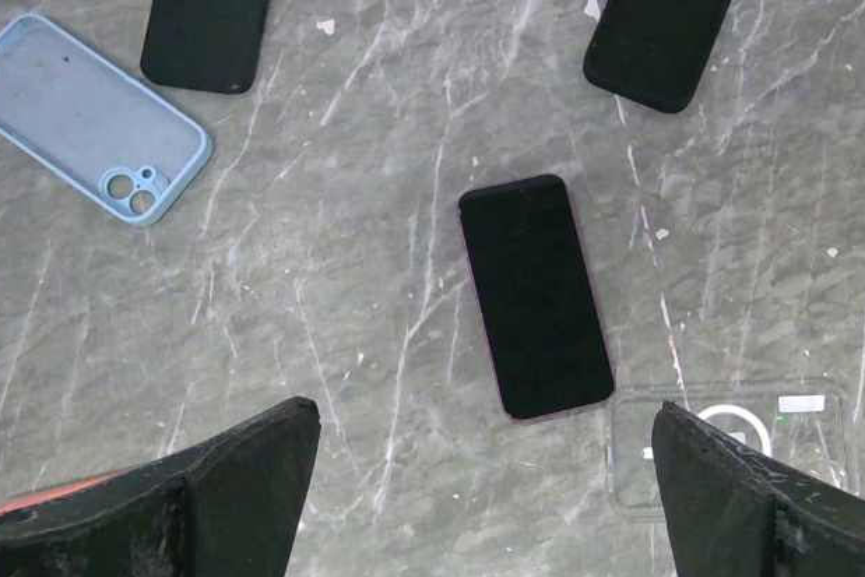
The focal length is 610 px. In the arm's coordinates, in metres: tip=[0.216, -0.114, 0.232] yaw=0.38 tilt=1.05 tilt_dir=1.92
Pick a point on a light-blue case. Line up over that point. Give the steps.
Light-blue case: pixel (45, 91)
Going straight down, the gripper lands at: (475, 426)
Offset right in the picture ≈ -0.281 m
Offset up in the picture ≈ 0.209 m
Picture right, in the arm's axes = (cos(yaw), sin(yaw)) = (cos(0.38), sin(0.38)) = (0.929, 0.371)
Picture up, in the arm's axes = (-sin(yaw), cos(yaw)) = (-0.371, 0.929)
Move = offset right × picture right + offset up × picture up = -0.281 × (0.929, 0.371) + 0.209 × (-0.371, 0.929) = (-0.339, 0.090) m
New position = tip + move = (0.216, -0.114) + (-0.339, 0.090) = (-0.123, -0.024) m
Length of the move = √((-0.339)² + 0.090²) = 0.351 m
Already lined up (within 0.02 m)? 0.351 ≥ 0.02, so no
